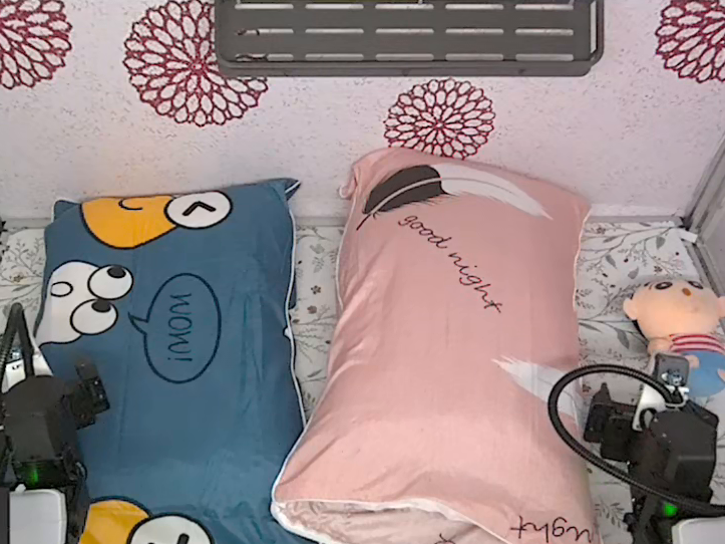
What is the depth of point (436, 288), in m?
0.978
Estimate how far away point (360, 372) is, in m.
0.913
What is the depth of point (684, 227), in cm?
127.2
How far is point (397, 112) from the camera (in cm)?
113.6
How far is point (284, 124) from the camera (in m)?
1.141
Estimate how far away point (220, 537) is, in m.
0.866
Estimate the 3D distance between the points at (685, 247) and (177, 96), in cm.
84.5
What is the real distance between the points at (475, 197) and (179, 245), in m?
0.436
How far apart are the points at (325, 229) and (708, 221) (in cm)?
64.3
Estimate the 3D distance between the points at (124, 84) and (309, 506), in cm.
64.5
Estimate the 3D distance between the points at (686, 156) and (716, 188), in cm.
7.4
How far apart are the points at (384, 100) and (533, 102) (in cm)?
22.2
